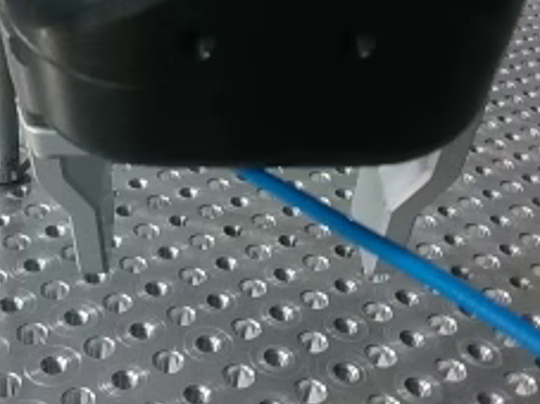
Report the depth value at pixel (462, 364). [centimetres]
About 22.1 centimeters

Seen from the camera, which is farther off, pixel (208, 371) or pixel (229, 203)?
Pixel (229, 203)

Is pixel (29, 338) nearer the camera than pixel (3, 72), or is it the reverse?
Pixel (29, 338)

